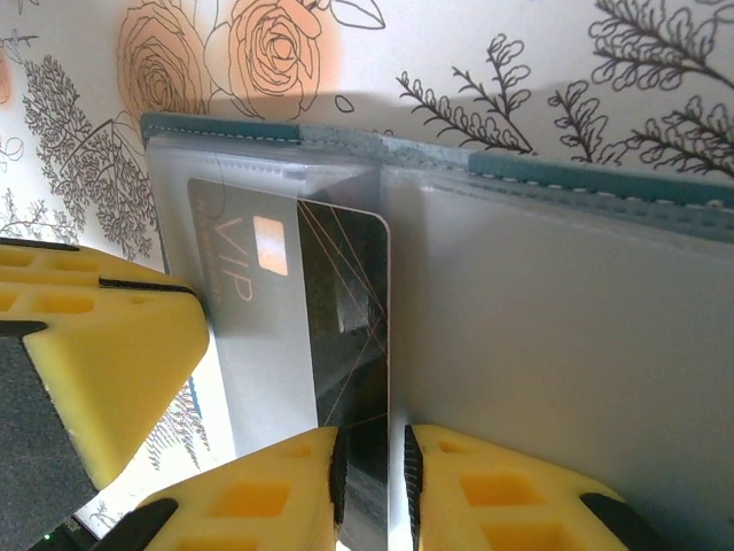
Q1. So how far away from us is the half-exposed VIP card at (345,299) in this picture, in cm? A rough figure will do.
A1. The half-exposed VIP card at (345,299) has a depth from the camera of 8 centimetres.

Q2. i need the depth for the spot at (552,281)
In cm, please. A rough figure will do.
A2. In camera coordinates, the spot at (552,281) has a depth of 6 centimetres.

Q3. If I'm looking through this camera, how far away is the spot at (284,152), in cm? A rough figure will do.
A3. The z-distance from the camera to the spot at (284,152) is 8 centimetres.

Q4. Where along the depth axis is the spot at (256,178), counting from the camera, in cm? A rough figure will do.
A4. The distance between the lens and the spot at (256,178) is 8 centimetres.

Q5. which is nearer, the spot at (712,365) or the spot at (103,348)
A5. Between the spot at (712,365) and the spot at (103,348), the one closer to the camera is the spot at (712,365).

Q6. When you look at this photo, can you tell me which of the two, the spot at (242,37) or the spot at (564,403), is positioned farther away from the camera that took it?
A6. From the camera's viewpoint, the farther of the spot at (242,37) and the spot at (564,403) is the spot at (242,37).

